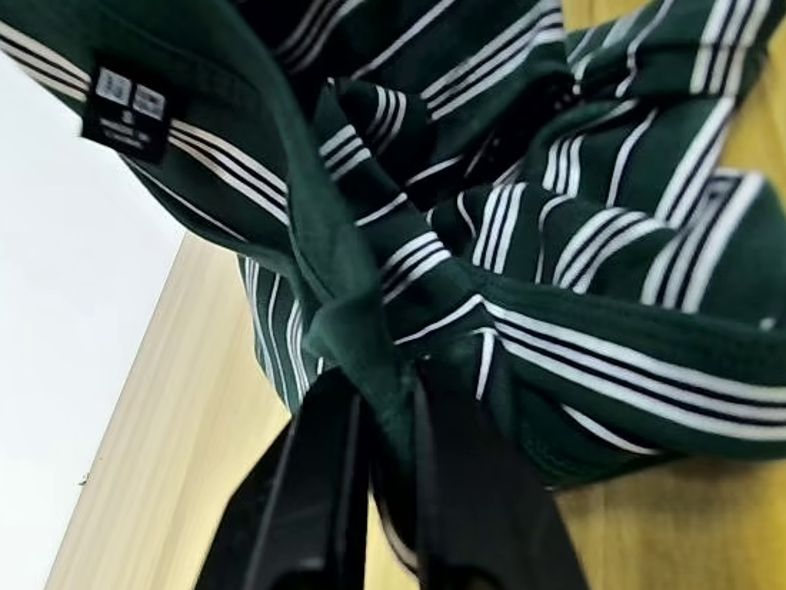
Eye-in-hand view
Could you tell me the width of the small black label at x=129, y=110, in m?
About 0.020 metres across.

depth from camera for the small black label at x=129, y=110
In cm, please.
I'd estimate 9.7 centimetres.

